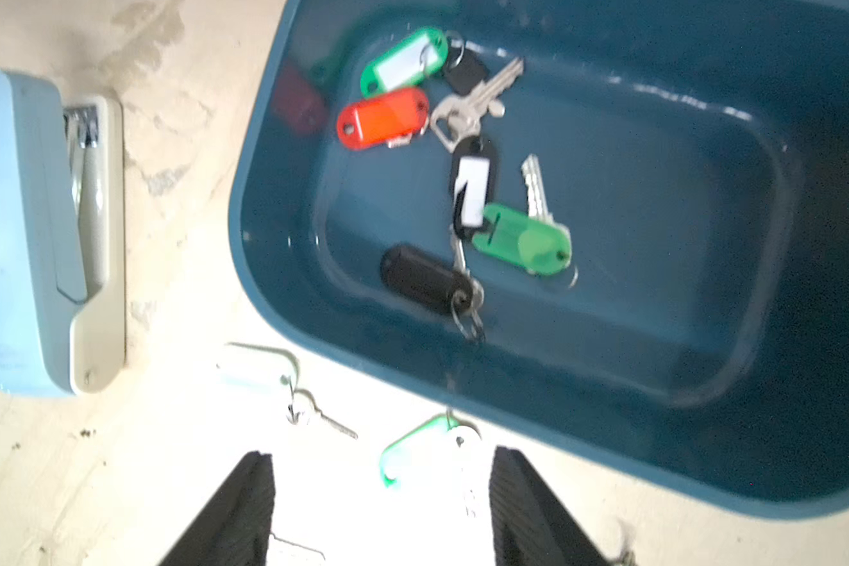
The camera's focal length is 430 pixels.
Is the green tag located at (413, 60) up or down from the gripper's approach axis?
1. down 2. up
2

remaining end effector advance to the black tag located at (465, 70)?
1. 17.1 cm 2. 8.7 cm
1

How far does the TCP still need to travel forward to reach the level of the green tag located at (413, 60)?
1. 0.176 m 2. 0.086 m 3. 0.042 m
1

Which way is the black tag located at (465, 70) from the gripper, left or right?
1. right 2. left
1

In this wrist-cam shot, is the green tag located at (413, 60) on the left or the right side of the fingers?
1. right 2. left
1

